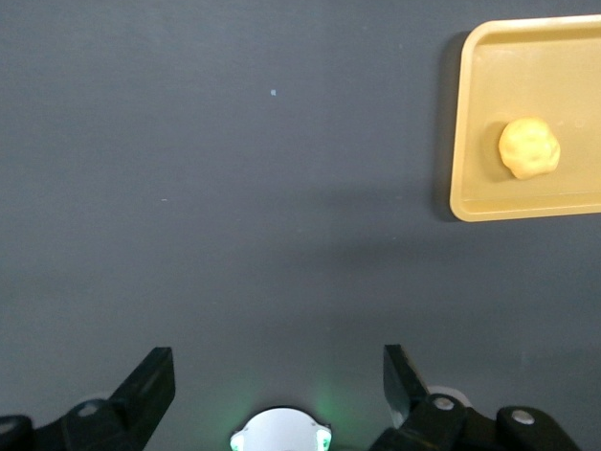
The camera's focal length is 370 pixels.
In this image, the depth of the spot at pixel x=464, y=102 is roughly 0.486 m.
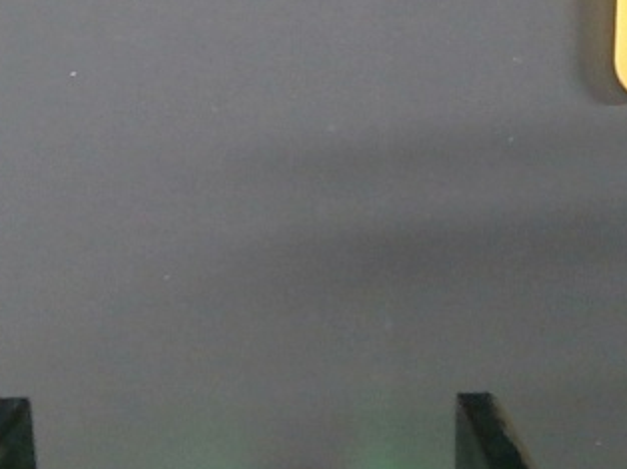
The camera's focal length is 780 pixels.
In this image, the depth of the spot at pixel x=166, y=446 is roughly 0.708 m.
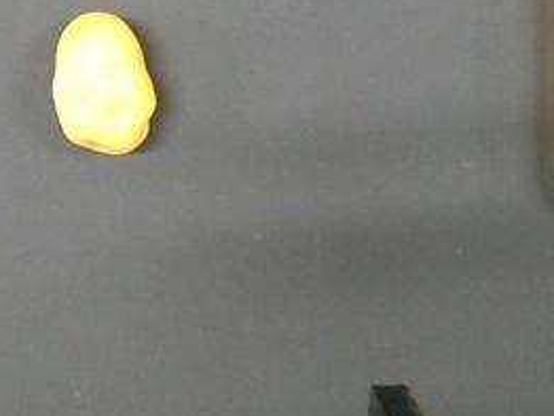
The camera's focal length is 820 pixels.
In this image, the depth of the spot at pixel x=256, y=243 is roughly 0.598 m.
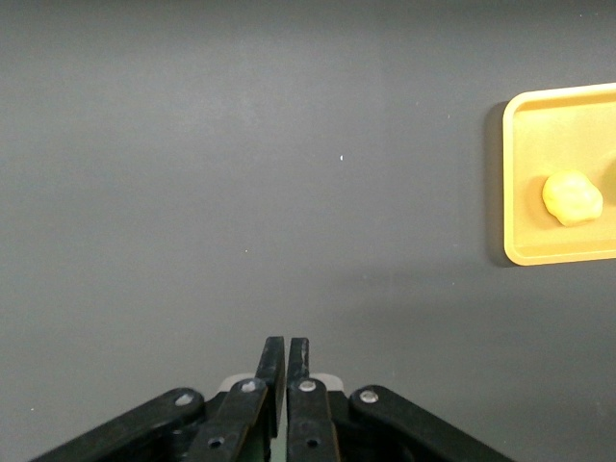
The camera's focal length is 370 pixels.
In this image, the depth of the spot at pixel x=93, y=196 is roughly 0.618 m.
